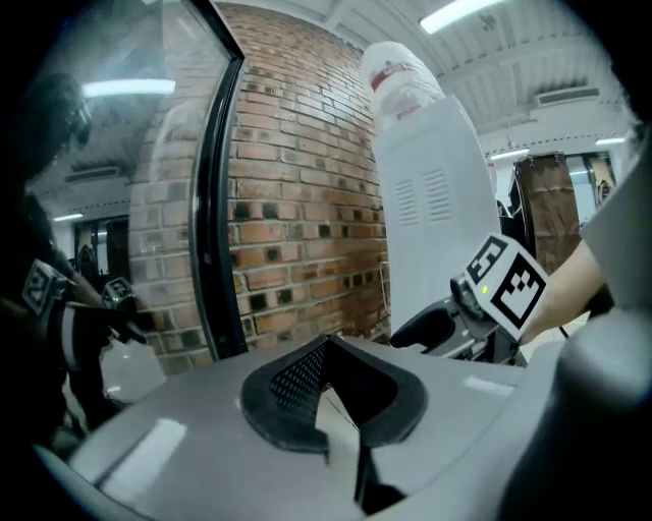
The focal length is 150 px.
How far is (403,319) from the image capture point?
0.387 m

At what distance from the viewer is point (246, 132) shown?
0.342m

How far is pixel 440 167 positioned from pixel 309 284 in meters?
0.451

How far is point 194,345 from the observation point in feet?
0.918

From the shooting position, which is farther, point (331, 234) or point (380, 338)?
point (380, 338)

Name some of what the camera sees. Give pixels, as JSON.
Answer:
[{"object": "bottle", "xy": [399, 76]}, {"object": "white water dispenser", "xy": [428, 205]}]

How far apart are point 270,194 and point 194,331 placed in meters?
0.403

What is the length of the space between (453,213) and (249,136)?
56.0 centimetres

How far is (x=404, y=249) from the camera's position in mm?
371

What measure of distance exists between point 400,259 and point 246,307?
1.379 ft

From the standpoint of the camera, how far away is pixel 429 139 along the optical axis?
260 millimetres

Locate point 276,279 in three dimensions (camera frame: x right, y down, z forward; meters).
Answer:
(-0.129, 0.053, 0.401)

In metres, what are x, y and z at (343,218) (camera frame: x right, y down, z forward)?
(0.067, -0.145, 0.524)

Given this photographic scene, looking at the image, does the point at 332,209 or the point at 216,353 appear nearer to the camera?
the point at 216,353

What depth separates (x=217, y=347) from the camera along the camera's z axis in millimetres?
180

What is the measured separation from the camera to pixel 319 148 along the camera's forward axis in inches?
18.58

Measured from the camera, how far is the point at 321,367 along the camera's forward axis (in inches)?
3.59
